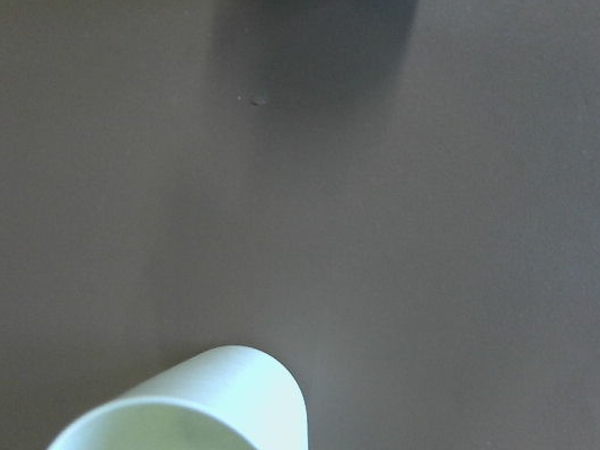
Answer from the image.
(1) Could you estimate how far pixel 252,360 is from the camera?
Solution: ~198 millimeters
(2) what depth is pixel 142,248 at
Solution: ~222 millimeters
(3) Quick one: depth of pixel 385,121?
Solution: ~206 millimeters
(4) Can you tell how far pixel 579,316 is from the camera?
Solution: ~201 millimeters
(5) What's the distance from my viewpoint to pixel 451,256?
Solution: ~206 millimeters
